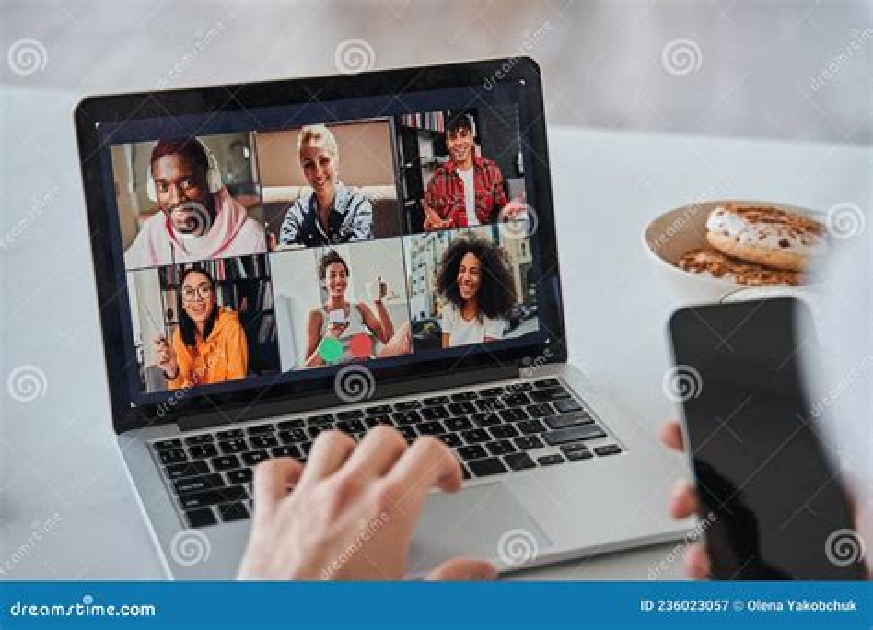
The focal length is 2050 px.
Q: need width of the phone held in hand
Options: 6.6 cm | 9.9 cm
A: 6.6 cm
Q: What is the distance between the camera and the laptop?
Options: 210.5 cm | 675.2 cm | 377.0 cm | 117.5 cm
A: 117.5 cm
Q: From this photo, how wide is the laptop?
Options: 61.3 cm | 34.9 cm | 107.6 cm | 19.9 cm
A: 34.9 cm
